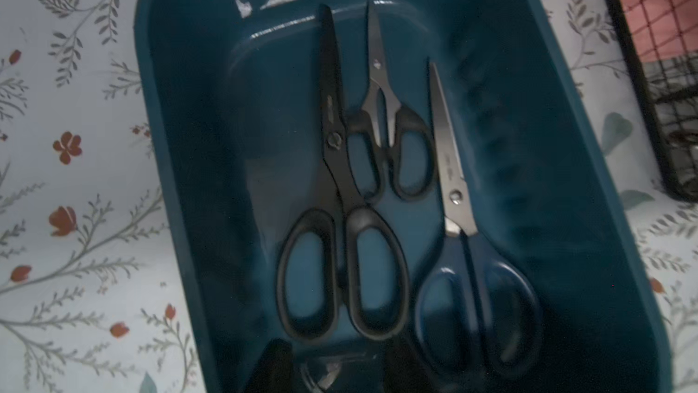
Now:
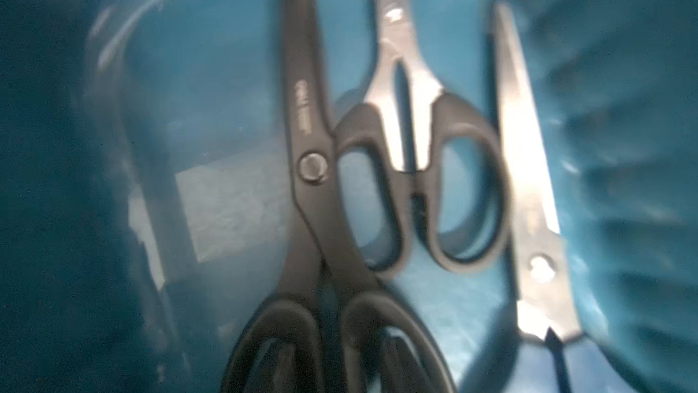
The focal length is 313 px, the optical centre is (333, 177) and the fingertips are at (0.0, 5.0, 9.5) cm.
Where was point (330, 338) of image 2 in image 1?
[340, 233]
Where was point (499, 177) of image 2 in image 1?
[432, 148]
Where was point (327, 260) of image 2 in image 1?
[340, 191]
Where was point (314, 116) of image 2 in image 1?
[335, 114]
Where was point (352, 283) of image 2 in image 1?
[353, 204]
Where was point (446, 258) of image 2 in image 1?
[403, 194]
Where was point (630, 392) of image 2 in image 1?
[504, 261]
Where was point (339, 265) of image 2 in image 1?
[346, 194]
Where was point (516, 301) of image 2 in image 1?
[438, 216]
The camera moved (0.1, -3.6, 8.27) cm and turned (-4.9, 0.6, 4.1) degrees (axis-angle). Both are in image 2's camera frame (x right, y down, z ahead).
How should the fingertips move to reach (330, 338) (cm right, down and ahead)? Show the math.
In image 1: (340, 233)
Lens distortion: small
Corrected for the turn = (340, 233) rotated by (4.9, -0.6, -4.1) degrees = (340, 205)
Parallax in y = 205 − 338 = -133 px
Pixels from centre = 205 − 177 = 28 px
Depth = (focal length × move down − pixels from centre × move ahead) / parallax = (313 × (-3.6) − 28 × 8.27) / (-133) = (-1126.8 − 231.56) / (-133) = -1358.36 / (-133) = 10.2 cm
Right of the camera ≈ -0.1 cm
Down from the camera ≈ 4.9 cm
Offset = (right, down, depth) − fingertips = (-0.1, 4.9, 10.2) − (0.0, 5.0, 9.5) = (-0.1, -0.1, 0.7) cm
Between the fingers? maybe
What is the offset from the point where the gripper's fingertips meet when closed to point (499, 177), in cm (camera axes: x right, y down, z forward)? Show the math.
In image 1: (432, 148)
Lens distortion: small
Corrected for the turn = (432, 148) rotated by (4.9, -0.6, -4.1) degrees = (426, 114)
Parallax in x = 426 − 499 = -73 px
Pixels from centre = 426 − 333 = 93 px
Depth = (focal length × move right − pixels from centre × move ahead) / parallax = (313 × 0.1 − 93 × 8.27) / (-73) = (31.3 − 769.11) / (-73) = -737.81 / (-73) = 10.1 cm
Right of the camera = (x − centre x) × depth / focal length = (499 − 333) × 10.1 / 313 = 5.4 cm
Down from the camera = (y − centre y) × depth / focal length = (177 − 177) × 10.1 / 313 = 0.0 cm
Offset = (right, down, depth) − fingertips = (5.4, 0.0, 10.1) − (0.0, 5.0, 9.5) = (5.4, -5.0, 0.6) cm
Between the fingers? no
